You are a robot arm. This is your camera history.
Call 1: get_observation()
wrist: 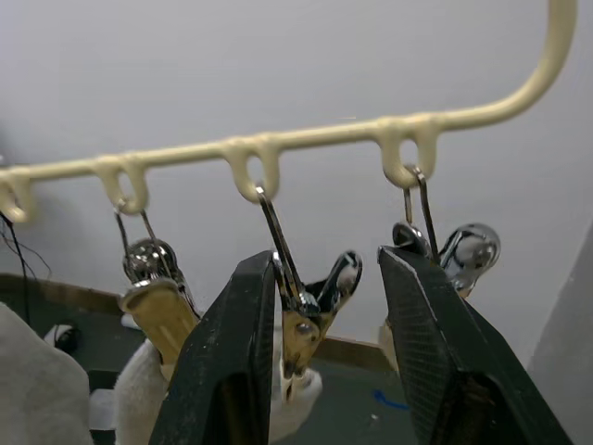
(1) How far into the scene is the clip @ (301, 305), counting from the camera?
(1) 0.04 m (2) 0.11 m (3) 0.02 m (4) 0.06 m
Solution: 2
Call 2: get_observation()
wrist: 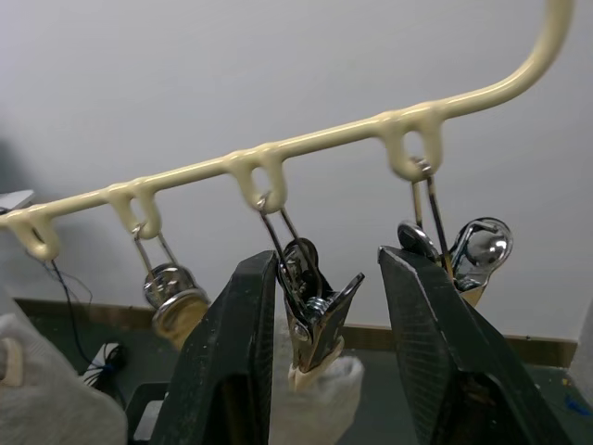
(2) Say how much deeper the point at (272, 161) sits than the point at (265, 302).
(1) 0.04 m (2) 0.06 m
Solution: 2
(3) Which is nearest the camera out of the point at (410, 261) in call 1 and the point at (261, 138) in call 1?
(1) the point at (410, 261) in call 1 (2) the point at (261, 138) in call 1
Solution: 1
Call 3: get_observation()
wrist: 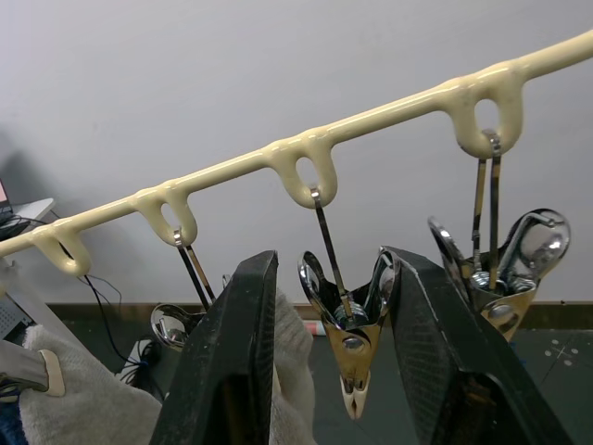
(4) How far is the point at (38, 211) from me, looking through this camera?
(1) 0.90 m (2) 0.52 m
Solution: 1
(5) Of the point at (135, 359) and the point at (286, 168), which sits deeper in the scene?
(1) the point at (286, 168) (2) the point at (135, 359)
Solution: 2
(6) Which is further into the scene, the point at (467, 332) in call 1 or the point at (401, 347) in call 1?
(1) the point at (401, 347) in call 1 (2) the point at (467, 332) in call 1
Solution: 1
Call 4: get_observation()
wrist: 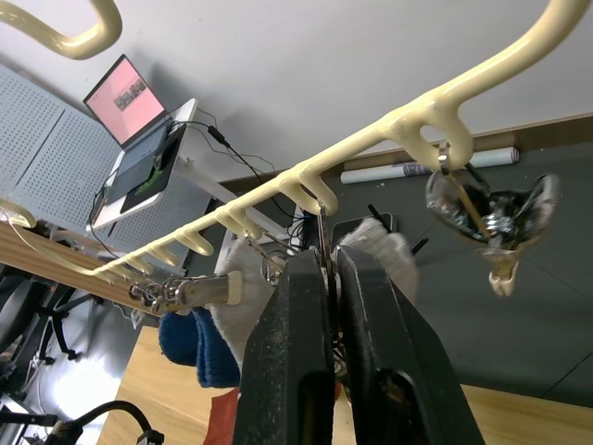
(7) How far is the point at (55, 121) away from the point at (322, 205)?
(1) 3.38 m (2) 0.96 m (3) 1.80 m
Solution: 3
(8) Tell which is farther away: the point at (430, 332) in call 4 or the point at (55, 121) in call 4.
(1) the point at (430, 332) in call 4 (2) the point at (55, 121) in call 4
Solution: 2
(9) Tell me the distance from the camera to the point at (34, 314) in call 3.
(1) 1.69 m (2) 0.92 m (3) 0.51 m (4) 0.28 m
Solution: 2
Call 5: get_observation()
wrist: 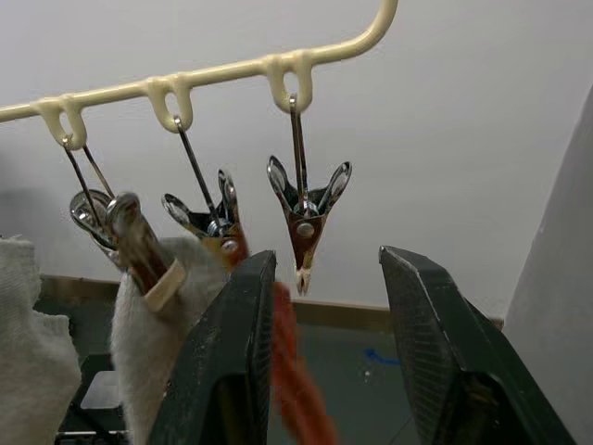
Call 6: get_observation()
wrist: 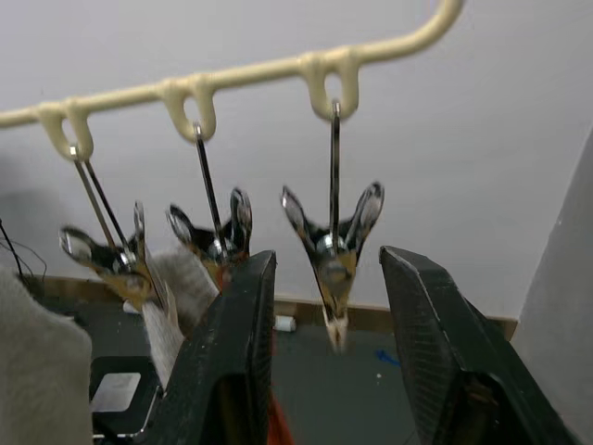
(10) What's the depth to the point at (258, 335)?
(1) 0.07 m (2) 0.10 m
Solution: 1
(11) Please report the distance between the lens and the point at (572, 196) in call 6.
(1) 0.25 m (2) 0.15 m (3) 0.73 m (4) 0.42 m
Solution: 3
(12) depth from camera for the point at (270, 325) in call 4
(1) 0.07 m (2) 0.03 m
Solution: 1
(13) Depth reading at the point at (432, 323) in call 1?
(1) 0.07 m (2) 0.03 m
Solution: 1
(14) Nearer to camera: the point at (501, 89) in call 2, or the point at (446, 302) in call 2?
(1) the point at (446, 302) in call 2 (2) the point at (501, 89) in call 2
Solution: 1
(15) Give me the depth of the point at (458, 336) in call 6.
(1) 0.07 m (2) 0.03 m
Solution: 1
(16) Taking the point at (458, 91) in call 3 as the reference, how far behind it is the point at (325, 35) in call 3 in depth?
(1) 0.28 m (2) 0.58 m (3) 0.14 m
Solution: 2
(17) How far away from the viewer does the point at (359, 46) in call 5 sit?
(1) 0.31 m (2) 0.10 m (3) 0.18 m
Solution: 3
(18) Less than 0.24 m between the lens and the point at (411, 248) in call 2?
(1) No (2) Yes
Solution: 2
